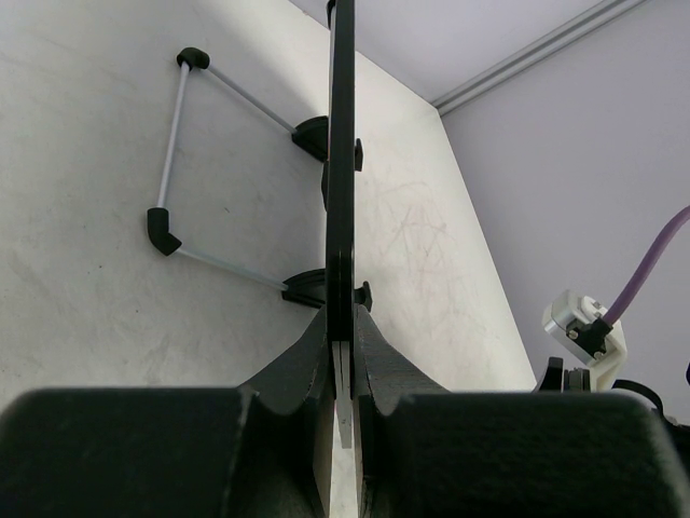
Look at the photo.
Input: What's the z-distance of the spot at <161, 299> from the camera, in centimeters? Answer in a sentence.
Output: I'd estimate 21.0 centimetres.
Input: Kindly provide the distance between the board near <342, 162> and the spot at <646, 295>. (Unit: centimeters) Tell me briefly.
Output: Straight line: 76.3 centimetres.
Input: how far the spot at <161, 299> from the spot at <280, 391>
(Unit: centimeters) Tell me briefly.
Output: Around 15.7 centimetres.
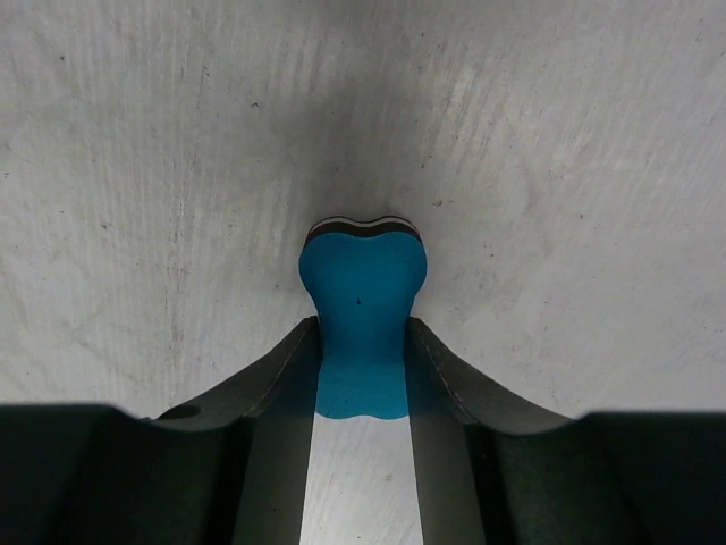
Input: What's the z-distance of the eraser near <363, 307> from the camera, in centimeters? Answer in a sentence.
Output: I'd estimate 14.4 centimetres.
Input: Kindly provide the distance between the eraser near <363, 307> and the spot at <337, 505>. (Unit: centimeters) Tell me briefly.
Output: Straight line: 13.3 centimetres.
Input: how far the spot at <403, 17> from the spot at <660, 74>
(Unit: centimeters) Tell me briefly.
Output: Around 8.0 centimetres.
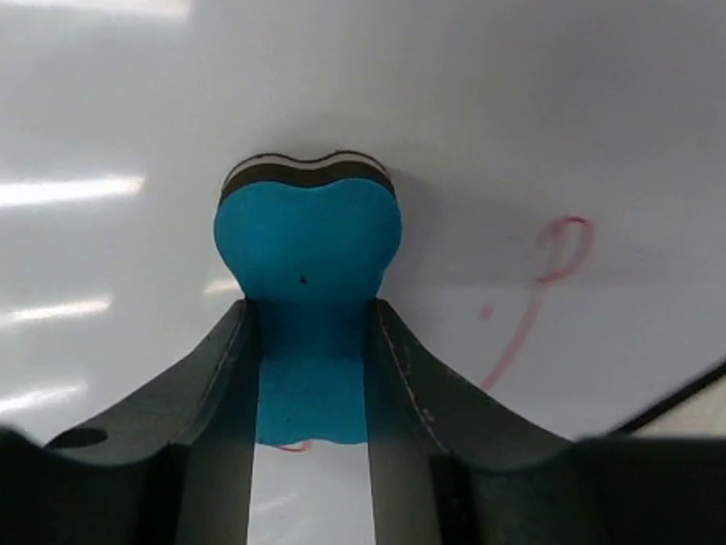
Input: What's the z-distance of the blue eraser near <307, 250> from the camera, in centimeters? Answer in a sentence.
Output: I'd estimate 13.8 centimetres.
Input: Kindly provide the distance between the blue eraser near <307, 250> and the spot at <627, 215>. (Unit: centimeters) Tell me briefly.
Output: Straight line: 8.6 centimetres.
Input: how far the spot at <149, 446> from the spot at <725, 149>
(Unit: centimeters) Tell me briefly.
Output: Around 15.4 centimetres.
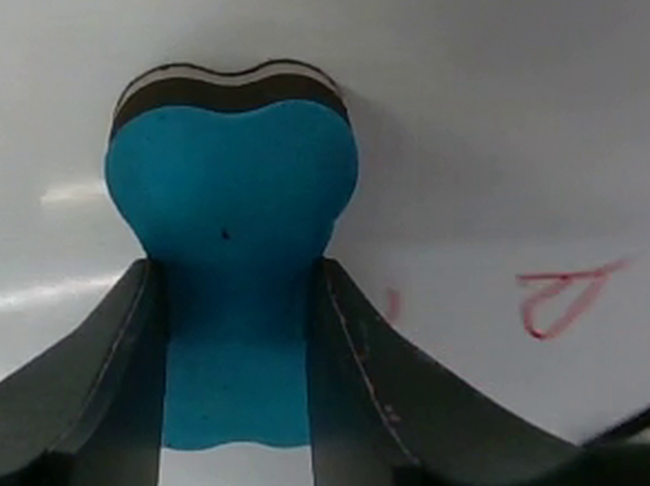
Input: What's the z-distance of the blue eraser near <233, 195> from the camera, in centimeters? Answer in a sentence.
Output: I'd estimate 13.9 centimetres.
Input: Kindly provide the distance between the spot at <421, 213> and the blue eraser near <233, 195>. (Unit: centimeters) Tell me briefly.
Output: Straight line: 4.7 centimetres.
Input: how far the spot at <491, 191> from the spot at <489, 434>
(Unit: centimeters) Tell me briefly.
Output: Around 9.8 centimetres.
